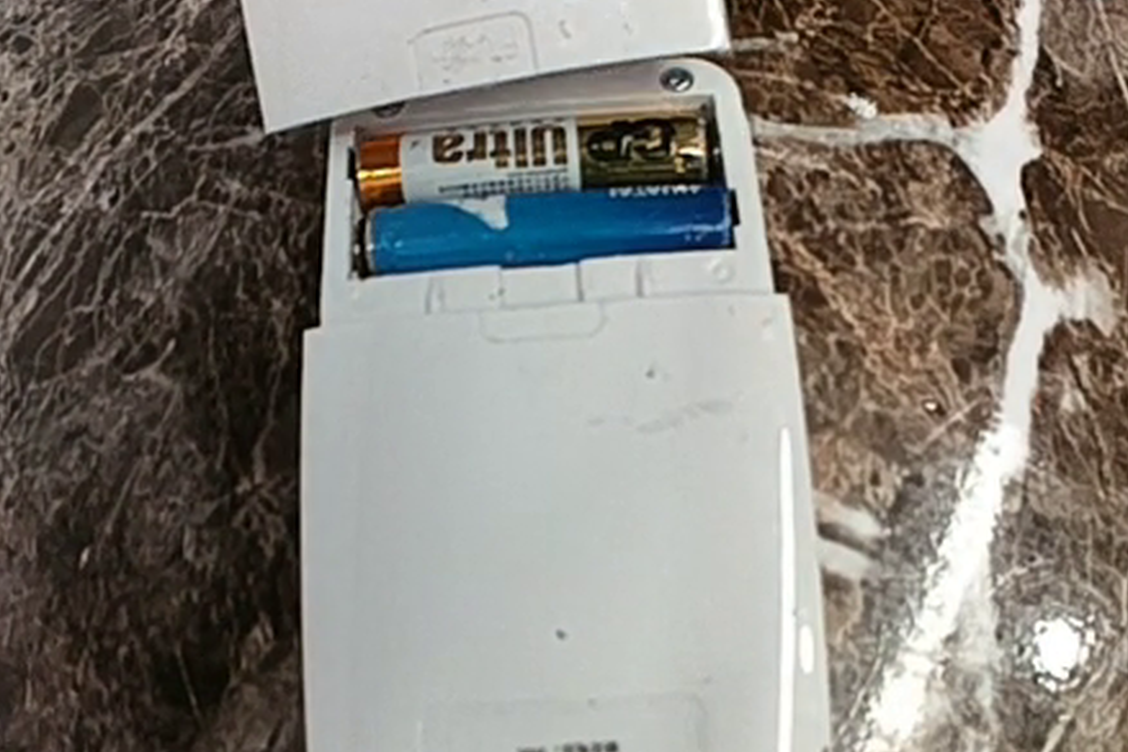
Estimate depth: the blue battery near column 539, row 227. About 3.9 in
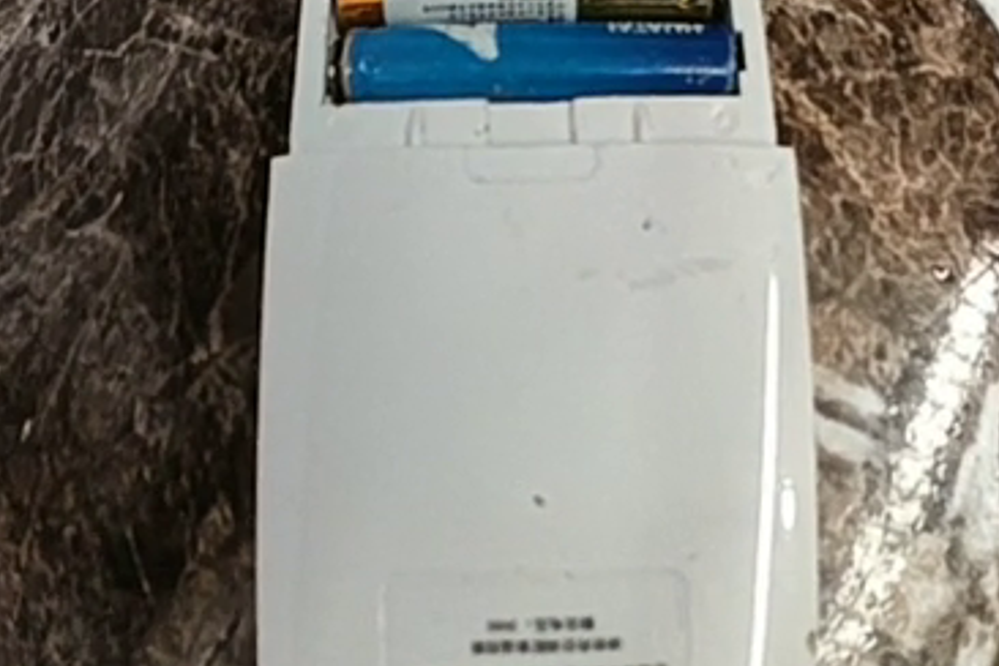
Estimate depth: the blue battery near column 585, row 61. About 3.8 in
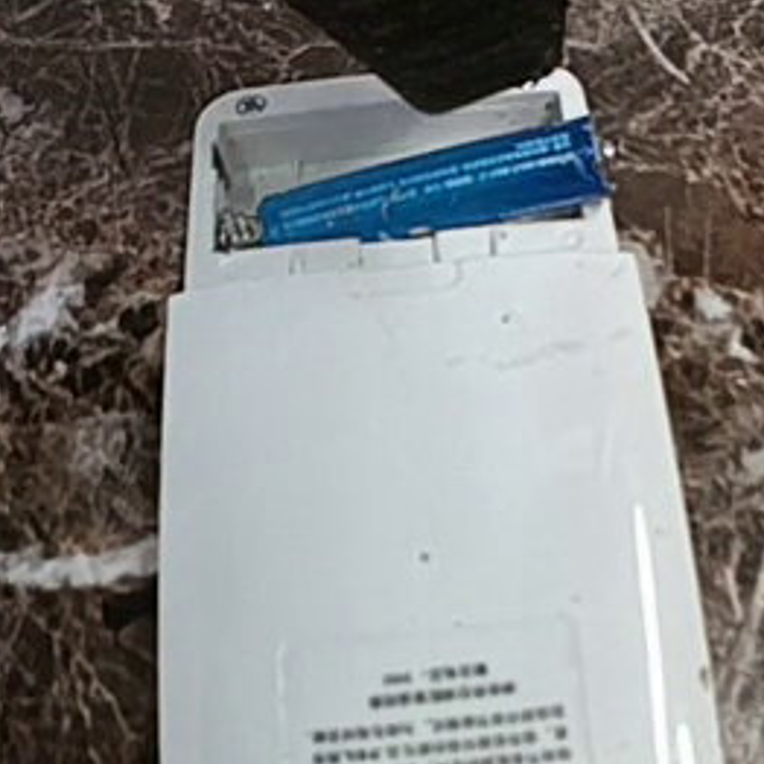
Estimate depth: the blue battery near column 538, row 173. About 4.4 in
